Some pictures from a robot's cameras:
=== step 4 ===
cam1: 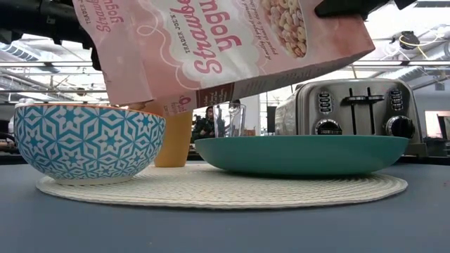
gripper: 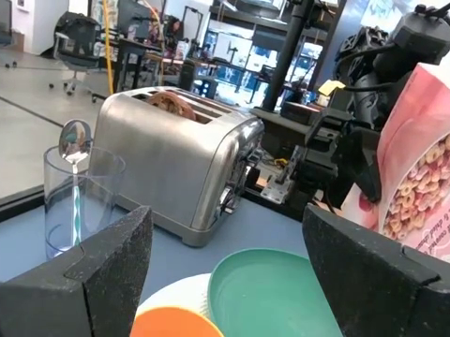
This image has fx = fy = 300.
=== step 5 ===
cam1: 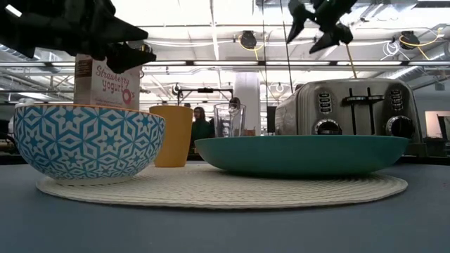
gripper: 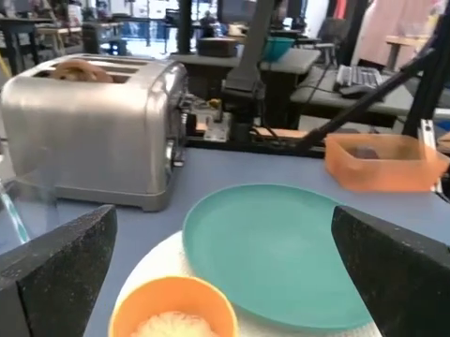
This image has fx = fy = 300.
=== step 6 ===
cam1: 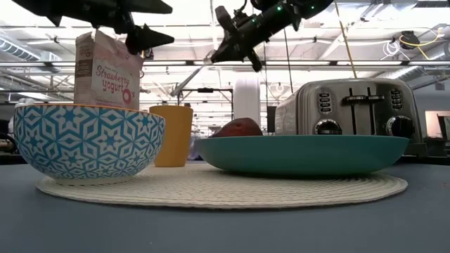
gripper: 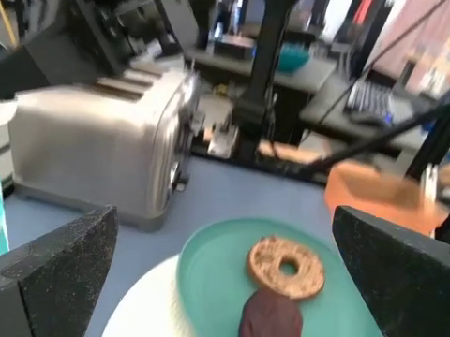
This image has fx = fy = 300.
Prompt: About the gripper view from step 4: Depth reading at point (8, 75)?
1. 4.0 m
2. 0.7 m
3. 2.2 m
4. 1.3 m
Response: 1

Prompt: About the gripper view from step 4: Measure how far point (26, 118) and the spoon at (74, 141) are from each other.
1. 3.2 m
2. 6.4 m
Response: 1

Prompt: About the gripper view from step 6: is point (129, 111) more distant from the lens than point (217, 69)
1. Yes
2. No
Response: 2

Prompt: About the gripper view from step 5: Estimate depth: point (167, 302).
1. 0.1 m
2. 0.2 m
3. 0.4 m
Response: 2

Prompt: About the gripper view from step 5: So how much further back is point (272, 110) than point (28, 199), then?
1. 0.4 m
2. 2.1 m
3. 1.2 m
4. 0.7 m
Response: 4

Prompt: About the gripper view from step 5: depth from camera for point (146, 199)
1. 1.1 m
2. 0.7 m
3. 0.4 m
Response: 3

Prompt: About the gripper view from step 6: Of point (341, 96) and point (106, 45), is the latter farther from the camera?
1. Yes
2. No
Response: 2

